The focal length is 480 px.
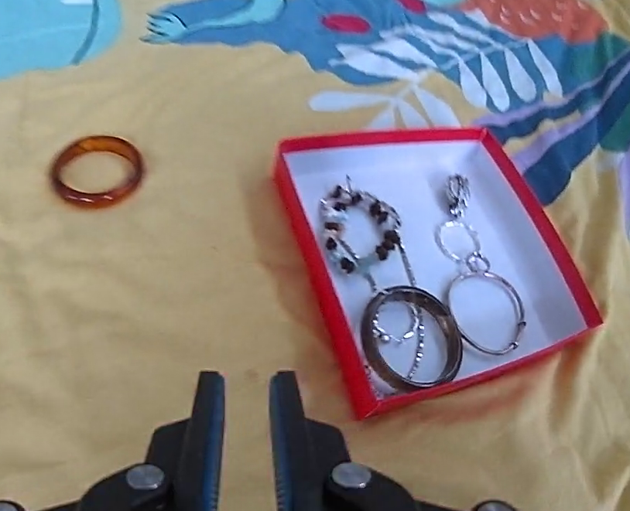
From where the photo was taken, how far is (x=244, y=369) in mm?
278

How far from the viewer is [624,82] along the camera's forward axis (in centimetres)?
50.9

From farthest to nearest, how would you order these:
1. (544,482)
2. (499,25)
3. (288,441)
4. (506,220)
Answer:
(499,25), (506,220), (544,482), (288,441)

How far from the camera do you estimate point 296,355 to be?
0.951 ft

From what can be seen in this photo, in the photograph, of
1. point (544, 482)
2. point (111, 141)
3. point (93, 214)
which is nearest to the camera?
point (544, 482)

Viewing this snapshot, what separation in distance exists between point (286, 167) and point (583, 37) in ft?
1.759

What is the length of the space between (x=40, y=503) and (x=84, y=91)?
1.181ft

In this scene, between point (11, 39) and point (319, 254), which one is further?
point (11, 39)

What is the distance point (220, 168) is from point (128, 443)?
22.0 cm

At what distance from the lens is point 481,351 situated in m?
0.319

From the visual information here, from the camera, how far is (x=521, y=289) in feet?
1.186

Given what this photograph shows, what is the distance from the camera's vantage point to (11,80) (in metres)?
0.390

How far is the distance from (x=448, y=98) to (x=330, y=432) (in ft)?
1.494

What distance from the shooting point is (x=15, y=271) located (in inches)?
11.24

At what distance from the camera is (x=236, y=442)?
0.252 metres

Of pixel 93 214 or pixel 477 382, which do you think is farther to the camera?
pixel 93 214

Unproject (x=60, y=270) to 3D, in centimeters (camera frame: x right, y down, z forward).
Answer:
(-17.4, 1.0, 29.4)

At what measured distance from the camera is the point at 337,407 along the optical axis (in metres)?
0.277

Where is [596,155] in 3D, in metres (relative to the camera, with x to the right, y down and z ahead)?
(0.334, -0.116, 0.480)

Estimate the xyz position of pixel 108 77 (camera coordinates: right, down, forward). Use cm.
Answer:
(-19.7, -17.7, 41.2)

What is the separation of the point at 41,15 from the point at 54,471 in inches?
21.22

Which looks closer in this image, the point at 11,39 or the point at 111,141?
the point at 111,141

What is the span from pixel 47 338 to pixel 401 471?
23.3 cm
